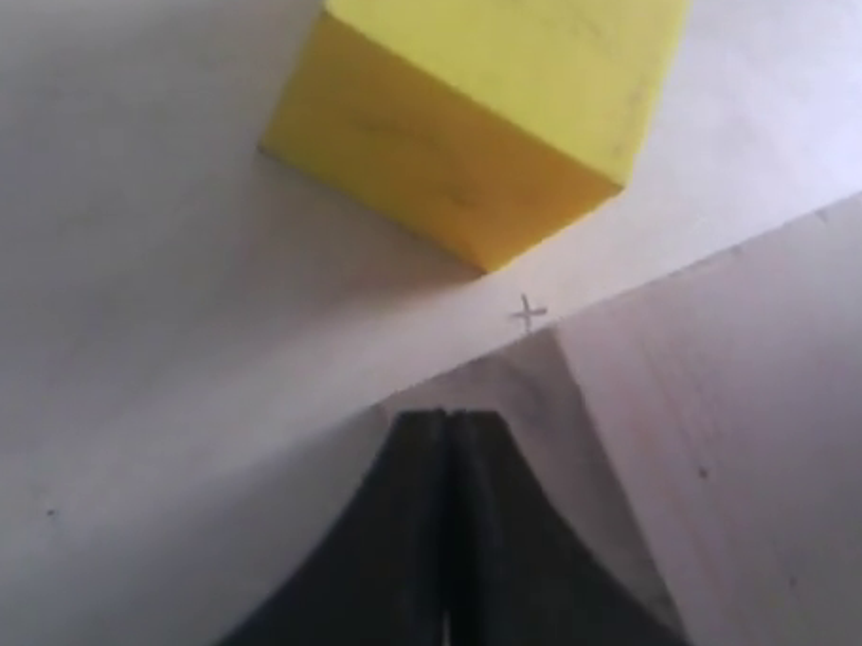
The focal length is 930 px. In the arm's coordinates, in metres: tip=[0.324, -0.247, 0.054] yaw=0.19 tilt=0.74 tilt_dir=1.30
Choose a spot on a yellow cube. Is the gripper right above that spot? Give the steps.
Yellow cube: at (474, 86)
Going straight down, the gripper lands at: (317, 491)
Gap right in the image ≈ 0.008 m
Gap up in the image ≈ 0.063 m
Image right, in the arm's axes = (cos(yaw), sin(yaw)) = (cos(0.19), sin(0.19)) = (0.982, 0.189)
Image up, in the arm's axes = (-sin(yaw), cos(yaw)) = (-0.189, 0.982)
Move = gap right × image right + gap up × image up = 0.008 × (0.982, 0.189) + 0.063 × (-0.189, 0.982) = (-0.004, 0.063) m
Target = tip + move = (0.324, -0.247) + (-0.004, 0.063) = (0.320, -0.184) m
Distance to move = √((-0.004)² + 0.063²) = 0.063 m
Lined up (within 0.02 m)? 0.063 ≥ 0.02, so no
